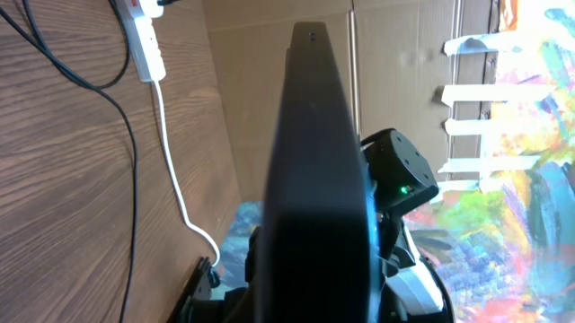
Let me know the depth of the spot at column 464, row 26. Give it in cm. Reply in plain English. The z-distance from the camera to the spot at column 464, row 26 is 81.0 centimetres.
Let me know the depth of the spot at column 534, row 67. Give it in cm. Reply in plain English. The z-distance from the camera to the spot at column 534, row 67 is 82.3 centimetres.
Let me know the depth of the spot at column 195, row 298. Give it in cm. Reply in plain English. The z-distance from the camera to the spot at column 195, row 298 is 60.8 centimetres.
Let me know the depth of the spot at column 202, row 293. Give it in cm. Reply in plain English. The z-distance from the camera to the spot at column 202, row 293 is 63.6 centimetres.
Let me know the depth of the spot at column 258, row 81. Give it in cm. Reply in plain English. The z-distance from the camera to the spot at column 258, row 81 is 93.0 centimetres.
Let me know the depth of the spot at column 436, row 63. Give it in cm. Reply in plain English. The z-distance from the camera to the spot at column 436, row 63 is 85.3 centimetres.
